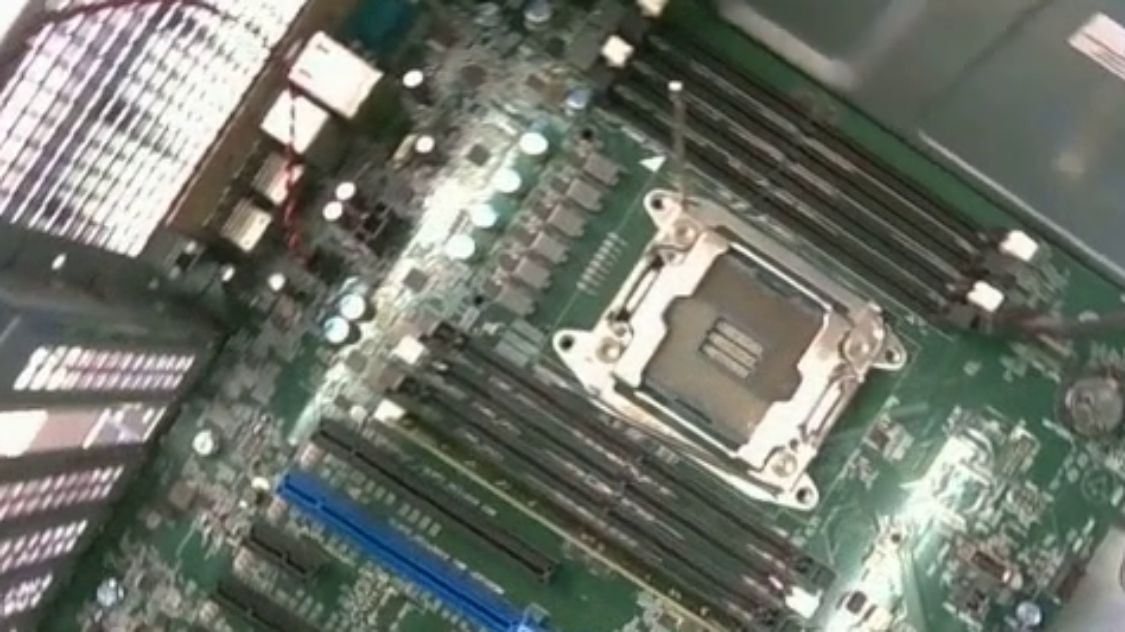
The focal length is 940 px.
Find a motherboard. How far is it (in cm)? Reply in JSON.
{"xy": [618, 367], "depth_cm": 30.9}
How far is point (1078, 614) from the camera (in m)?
0.325
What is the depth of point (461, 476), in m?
0.311
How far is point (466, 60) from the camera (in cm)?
31.3
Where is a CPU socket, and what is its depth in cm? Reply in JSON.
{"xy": [729, 345], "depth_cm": 31.4}
